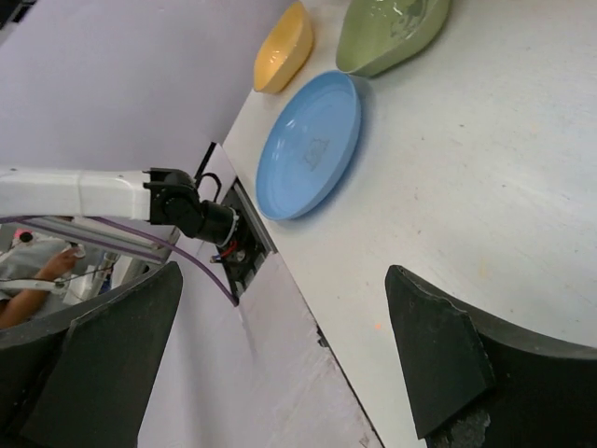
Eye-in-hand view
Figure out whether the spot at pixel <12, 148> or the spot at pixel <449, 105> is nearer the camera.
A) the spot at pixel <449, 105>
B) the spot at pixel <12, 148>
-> A
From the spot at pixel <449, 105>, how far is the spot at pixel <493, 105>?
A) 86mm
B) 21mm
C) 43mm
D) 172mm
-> C
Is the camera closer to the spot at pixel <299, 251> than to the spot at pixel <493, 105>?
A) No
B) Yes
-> A
